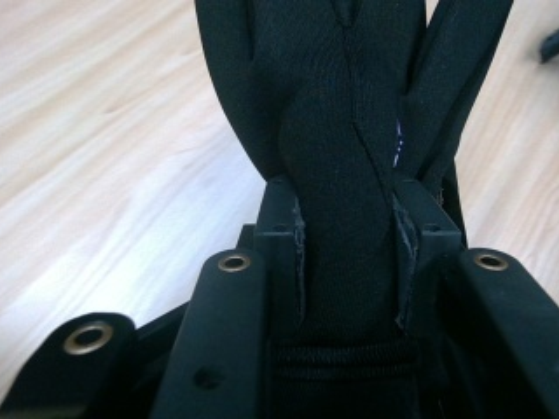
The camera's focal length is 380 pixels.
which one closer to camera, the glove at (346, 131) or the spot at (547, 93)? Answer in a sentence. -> Of the spot at (547, 93) and the glove at (346, 131), the one nearer the lens is the glove at (346, 131).
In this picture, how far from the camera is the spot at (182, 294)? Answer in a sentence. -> The z-distance from the camera to the spot at (182, 294) is 0.225 metres.
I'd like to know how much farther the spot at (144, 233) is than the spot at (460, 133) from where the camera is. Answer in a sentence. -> The additional distance from the camera to the spot at (144, 233), beyond the spot at (460, 133), is 0.122 metres.
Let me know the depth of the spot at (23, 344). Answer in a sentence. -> The spot at (23, 344) appears at a camera distance of 0.210 metres.
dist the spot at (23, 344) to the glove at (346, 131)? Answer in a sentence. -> The actual distance between the spot at (23, 344) and the glove at (346, 131) is close to 0.210 metres.
